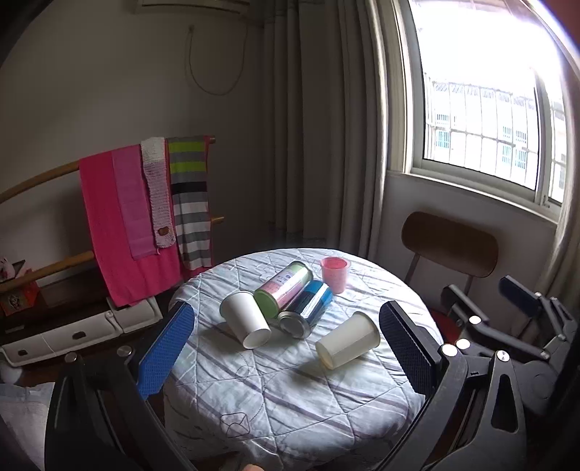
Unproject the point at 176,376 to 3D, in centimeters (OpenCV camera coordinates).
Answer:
(-17.5, 22.2, 27.8)

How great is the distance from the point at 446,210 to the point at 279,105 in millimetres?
1117

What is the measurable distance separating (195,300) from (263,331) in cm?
20.6

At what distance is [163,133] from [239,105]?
0.593 m

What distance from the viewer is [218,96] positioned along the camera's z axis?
4.213 feet

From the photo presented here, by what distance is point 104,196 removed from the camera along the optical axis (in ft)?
2.639

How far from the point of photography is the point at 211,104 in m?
1.275

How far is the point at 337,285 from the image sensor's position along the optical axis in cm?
48.7

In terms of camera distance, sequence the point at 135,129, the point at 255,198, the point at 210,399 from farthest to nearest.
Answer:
the point at 255,198
the point at 135,129
the point at 210,399

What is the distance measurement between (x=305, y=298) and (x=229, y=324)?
144 millimetres

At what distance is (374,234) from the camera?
1012 millimetres

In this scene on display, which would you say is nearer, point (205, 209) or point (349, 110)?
point (349, 110)

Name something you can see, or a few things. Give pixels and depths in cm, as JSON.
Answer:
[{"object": "wooden chair", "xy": [449, 246], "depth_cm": 72.3}, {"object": "blue canister", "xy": [308, 308], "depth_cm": 37.3}, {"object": "pink cup", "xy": [335, 273], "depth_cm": 47.5}, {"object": "round quilted table", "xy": [297, 395], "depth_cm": 26.4}, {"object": "pink-and-green canister", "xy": [285, 284], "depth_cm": 43.4}]

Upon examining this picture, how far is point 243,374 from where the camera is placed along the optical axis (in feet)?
0.978

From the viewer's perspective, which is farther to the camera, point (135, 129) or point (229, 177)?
point (229, 177)

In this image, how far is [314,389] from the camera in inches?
10.70

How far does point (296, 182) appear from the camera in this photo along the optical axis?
4.402 ft

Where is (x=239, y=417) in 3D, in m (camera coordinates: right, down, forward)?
(-0.062, 0.243, 0.225)
